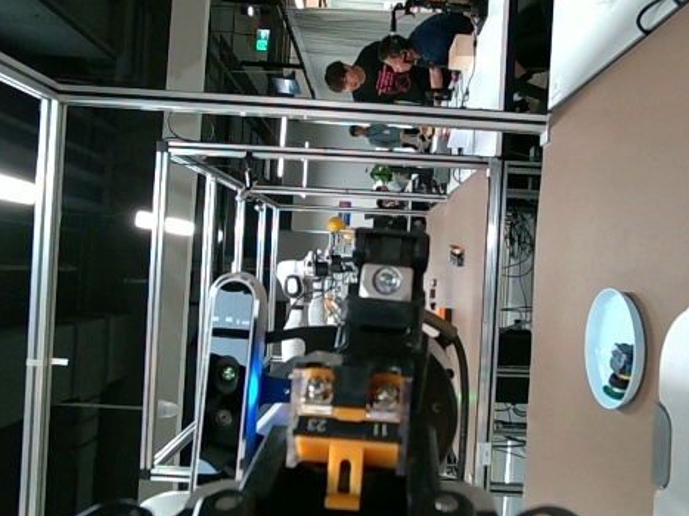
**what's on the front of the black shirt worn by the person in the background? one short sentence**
It has a pinkish-red print on it.

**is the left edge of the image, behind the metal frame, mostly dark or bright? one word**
Dark

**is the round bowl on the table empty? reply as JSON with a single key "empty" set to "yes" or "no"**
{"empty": "no"}

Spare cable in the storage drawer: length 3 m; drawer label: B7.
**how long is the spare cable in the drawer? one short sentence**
The spare cable is 3 m long.

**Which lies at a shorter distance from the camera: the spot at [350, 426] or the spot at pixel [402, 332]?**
the spot at [350, 426]

